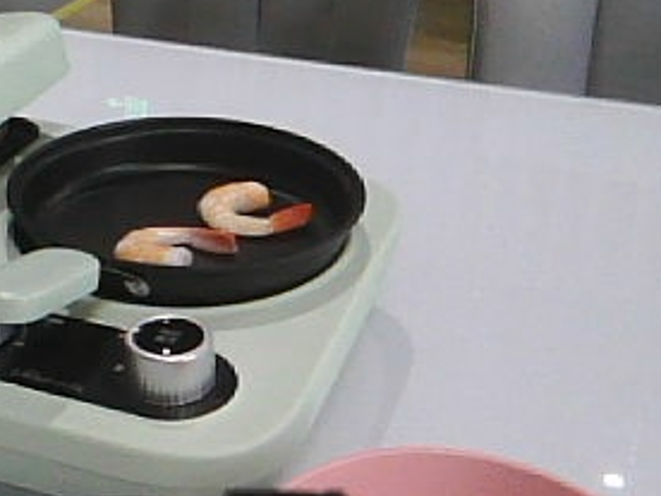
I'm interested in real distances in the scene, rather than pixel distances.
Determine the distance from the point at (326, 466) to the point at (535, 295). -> 25.6 cm
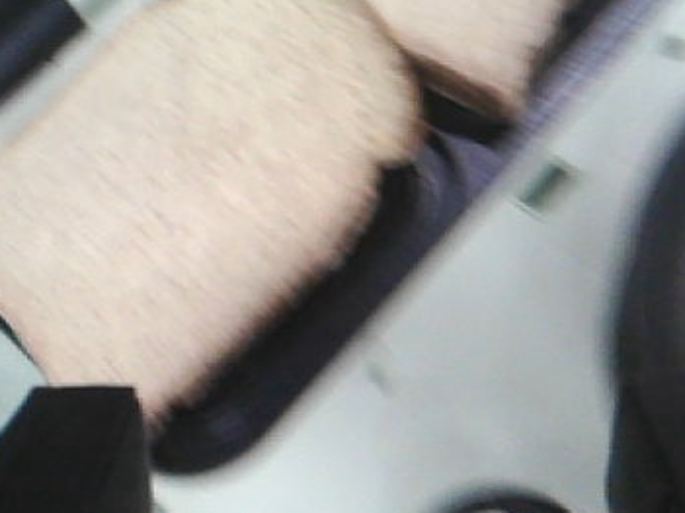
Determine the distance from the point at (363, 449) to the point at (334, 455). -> 0.8 cm
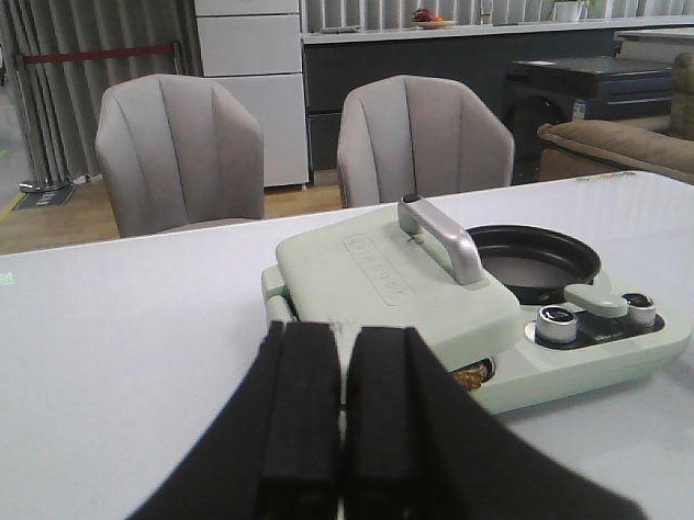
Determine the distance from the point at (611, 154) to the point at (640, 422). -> 140.3 cm
